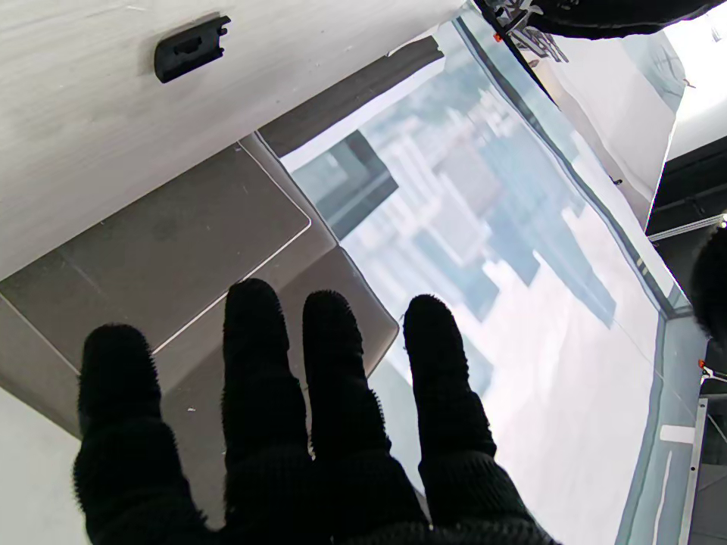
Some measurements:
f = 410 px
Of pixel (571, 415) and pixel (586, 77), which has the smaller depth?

Pixel (571, 415)

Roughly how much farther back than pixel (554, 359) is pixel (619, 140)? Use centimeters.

About 100.6 cm

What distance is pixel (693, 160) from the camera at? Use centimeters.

About 381.8 cm

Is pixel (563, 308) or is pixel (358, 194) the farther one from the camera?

Pixel (563, 308)

